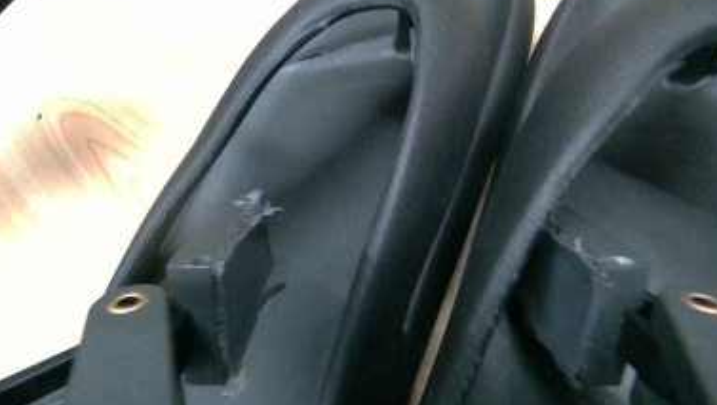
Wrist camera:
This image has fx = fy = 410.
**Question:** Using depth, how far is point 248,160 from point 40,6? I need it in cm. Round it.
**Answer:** 29 centimeters

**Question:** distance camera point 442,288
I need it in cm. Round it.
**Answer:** 11 centimeters

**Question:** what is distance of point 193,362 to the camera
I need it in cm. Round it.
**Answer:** 8 centimeters

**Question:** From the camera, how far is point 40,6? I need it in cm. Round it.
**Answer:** 31 centimeters

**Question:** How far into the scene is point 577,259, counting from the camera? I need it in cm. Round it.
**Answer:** 7 centimeters

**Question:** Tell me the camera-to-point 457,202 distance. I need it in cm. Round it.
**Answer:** 10 centimeters

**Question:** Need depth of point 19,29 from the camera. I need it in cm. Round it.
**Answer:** 30 centimeters

